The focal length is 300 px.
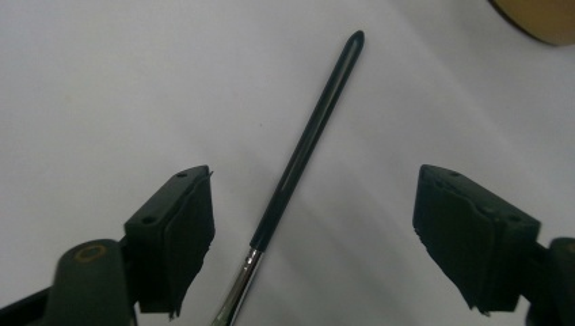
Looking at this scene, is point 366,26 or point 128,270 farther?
point 366,26

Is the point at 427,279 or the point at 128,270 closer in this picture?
the point at 128,270

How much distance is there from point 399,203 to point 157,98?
11.8 centimetres

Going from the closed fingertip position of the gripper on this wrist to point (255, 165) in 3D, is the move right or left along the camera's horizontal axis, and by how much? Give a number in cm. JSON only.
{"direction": "left", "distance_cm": 2.3}

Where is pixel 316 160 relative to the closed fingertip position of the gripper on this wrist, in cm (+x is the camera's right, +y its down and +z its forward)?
(0.4, -0.7, 1.9)

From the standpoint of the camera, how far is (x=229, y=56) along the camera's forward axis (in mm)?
132

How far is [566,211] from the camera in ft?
0.42

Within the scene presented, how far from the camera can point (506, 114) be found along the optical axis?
13.0cm

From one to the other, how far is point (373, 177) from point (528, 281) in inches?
2.85

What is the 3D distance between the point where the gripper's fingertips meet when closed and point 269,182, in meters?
0.03

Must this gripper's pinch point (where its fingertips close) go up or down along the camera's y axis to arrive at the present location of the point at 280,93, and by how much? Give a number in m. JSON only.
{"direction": "up", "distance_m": 0.038}

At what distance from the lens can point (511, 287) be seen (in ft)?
0.21

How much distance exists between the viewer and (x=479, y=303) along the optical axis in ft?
0.22

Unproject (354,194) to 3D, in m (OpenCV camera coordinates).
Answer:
(0.030, 0.014, 0.131)

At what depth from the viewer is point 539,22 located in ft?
0.38

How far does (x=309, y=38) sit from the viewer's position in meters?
0.13

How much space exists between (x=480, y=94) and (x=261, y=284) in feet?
0.42

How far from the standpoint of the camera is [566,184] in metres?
0.13

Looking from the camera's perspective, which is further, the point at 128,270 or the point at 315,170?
the point at 315,170

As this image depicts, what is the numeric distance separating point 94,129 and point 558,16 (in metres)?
0.20

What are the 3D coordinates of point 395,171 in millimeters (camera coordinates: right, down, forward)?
(48, 4, 131)

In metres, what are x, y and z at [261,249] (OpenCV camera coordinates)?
(-0.011, 0.038, 0.130)

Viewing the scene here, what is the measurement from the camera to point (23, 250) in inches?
5.26
